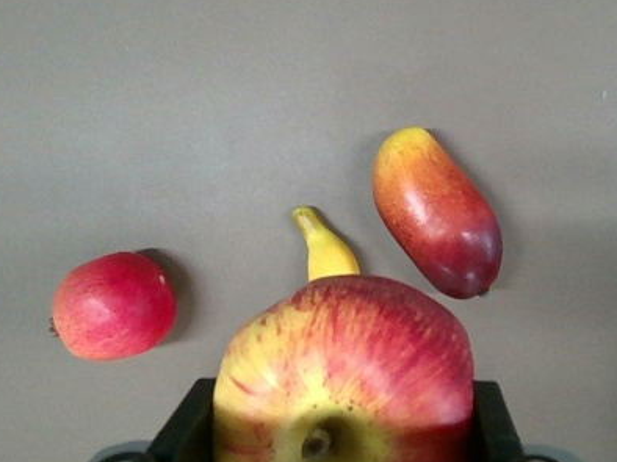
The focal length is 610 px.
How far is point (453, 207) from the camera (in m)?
0.39
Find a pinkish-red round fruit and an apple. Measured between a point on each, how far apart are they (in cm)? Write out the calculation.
Pinkish-red round fruit: pixel (115, 304), depth ≈ 39.9 cm
Apple: pixel (343, 440), depth ≈ 13.1 cm
Offset across the image ≈ 17.0 cm
Depth offset = 39.9 − 13.1 = 26.8 cm
Straight-line distance = √(offset across the image² + depth offset²) = √(17.0² + 26.8²) = 31.7 cm
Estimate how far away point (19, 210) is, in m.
0.47
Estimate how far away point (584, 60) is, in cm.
42.6
